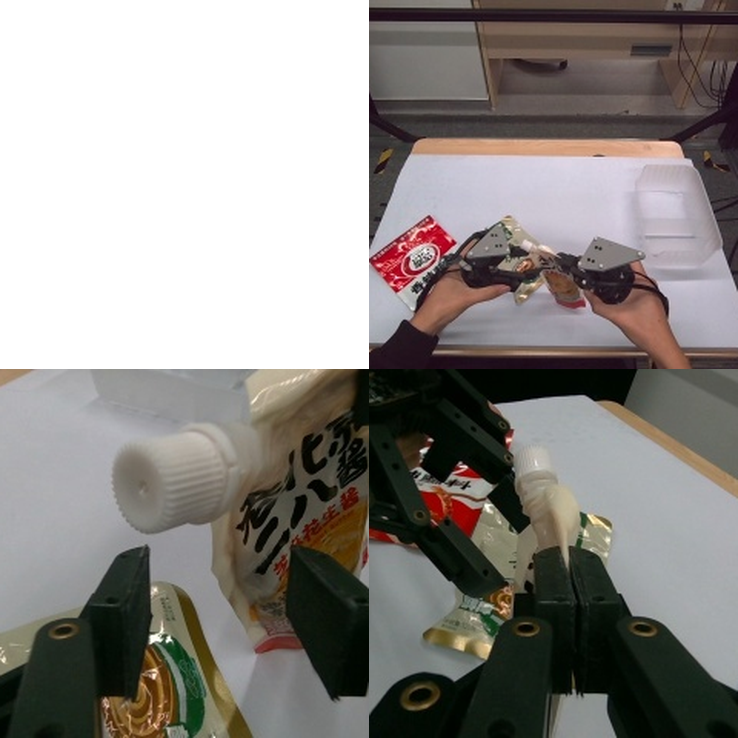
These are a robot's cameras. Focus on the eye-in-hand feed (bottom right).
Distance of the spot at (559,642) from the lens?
8.0 centimeters
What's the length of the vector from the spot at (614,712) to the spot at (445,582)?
22.1 centimeters
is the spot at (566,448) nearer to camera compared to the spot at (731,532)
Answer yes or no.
no
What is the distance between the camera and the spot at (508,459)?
18.1 centimeters
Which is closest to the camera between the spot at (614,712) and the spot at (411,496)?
the spot at (614,712)
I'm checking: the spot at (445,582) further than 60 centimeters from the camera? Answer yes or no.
no
